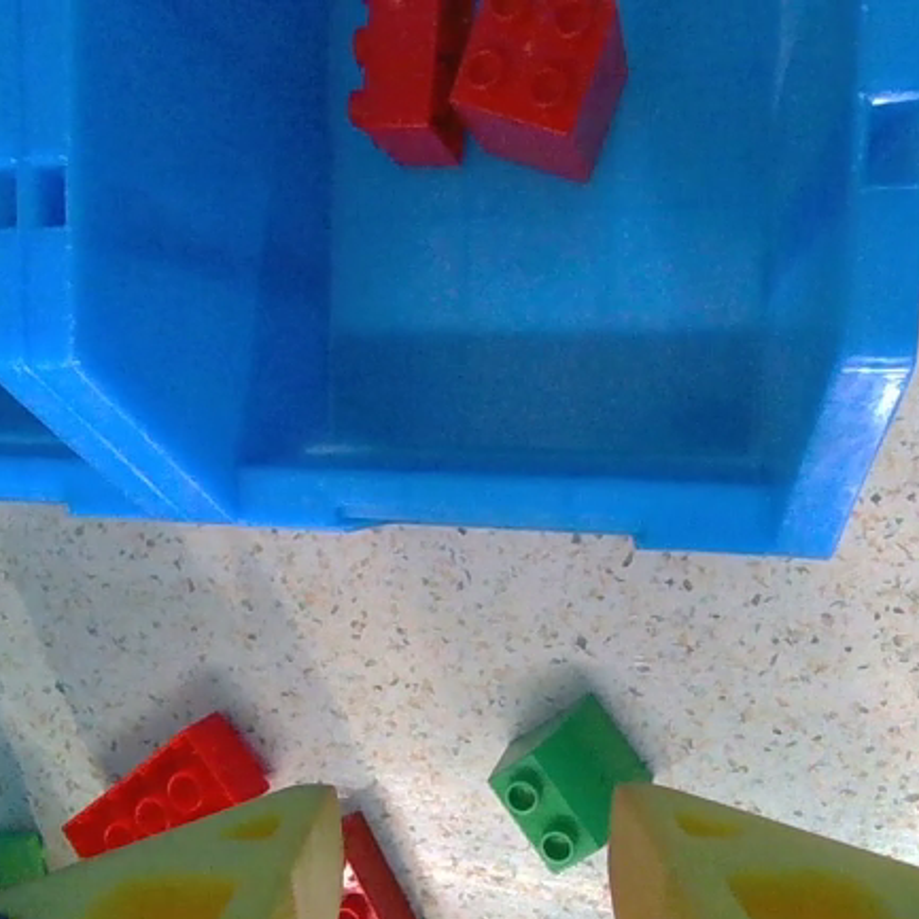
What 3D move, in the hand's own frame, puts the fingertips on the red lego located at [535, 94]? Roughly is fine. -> right by 2 cm, up by 8 cm, forward by 15 cm
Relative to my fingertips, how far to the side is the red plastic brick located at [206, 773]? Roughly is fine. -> left by 8 cm
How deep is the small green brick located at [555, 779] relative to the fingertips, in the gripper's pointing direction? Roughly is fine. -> 10 cm
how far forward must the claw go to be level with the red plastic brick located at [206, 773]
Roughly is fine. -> 13 cm
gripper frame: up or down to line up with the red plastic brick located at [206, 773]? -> down
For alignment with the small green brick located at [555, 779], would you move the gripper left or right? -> right
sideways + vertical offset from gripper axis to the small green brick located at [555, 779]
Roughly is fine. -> right by 2 cm, down by 9 cm
